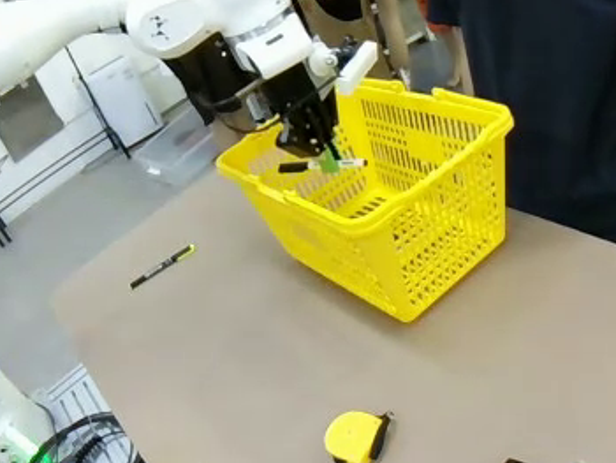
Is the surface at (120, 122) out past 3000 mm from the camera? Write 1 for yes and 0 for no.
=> 1
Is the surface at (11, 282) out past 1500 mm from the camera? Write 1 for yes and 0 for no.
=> 1
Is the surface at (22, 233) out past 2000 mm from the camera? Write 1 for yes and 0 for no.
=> 1
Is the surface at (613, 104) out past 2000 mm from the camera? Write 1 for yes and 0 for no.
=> 0
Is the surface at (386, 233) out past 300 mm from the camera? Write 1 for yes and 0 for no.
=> 1
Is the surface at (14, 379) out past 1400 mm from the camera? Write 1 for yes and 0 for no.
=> 1
